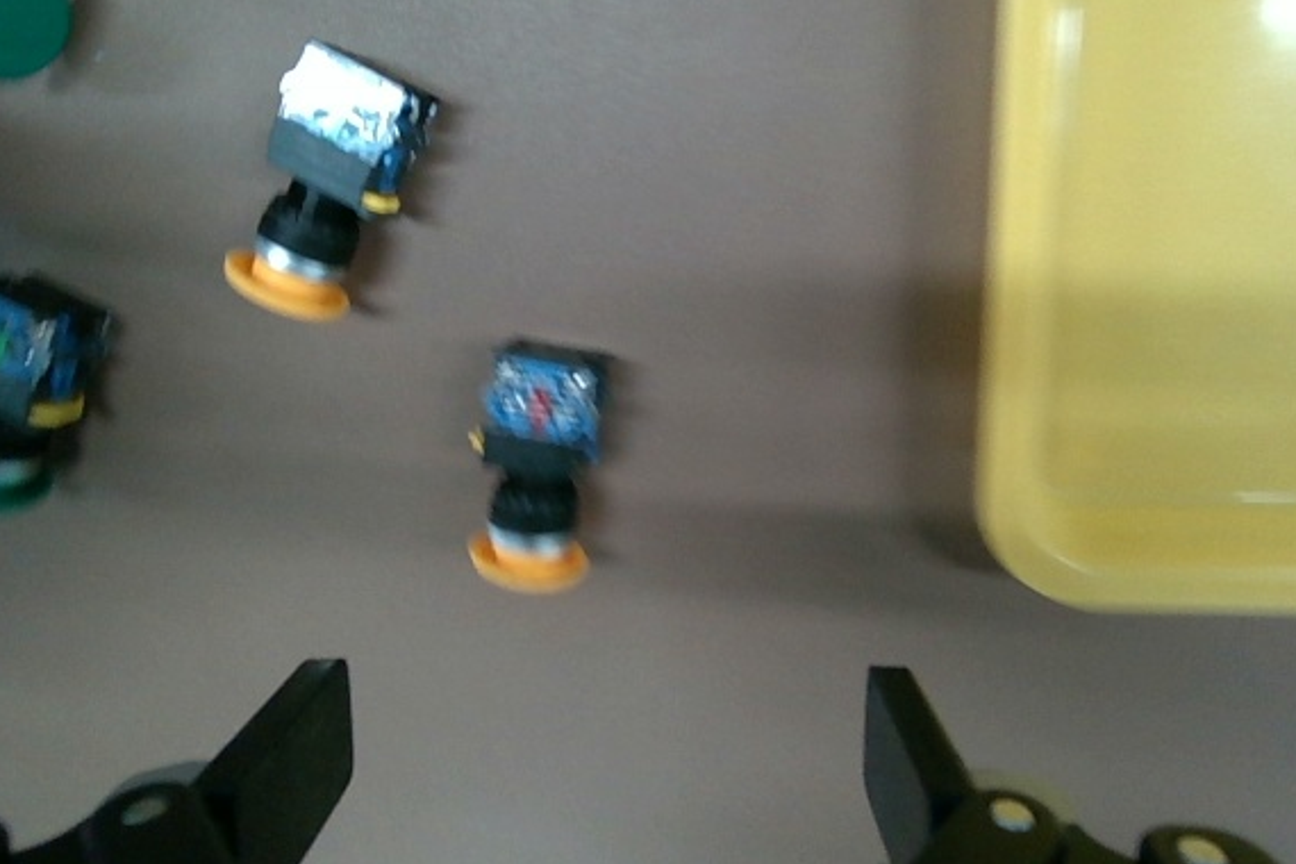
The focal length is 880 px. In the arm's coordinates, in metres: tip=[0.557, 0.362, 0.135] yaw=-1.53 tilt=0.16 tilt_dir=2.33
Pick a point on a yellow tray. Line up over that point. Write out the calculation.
Yellow tray: pixel (1185, 451)
Where the gripper would land: (688, 445)
Gap right in the picture ≈ 0.162 m
Gap up in the picture ≈ 0.002 m
Picture right, in the arm's axes = (cos(yaw), sin(yaw)) = (cos(-1.53), sin(-1.53)) = (0.041, -0.999)
Picture up, in the arm's axes = (-sin(yaw), cos(yaw)) = (0.999, 0.041)
Move = gap right * picture right + gap up * picture up = 0.162 * (0.041, -0.999) + 0.002 * (0.999, 0.041) = (0.009, -0.162) m
Target = tip + move = (0.557, 0.362) + (0.009, -0.162) = (0.566, 0.200) m
Distance to move = sqrt(0.009^2 + (-0.162)^2) = 0.162 m
Already lined up (within 0.02 m)? 0.162 >= 0.02, so no
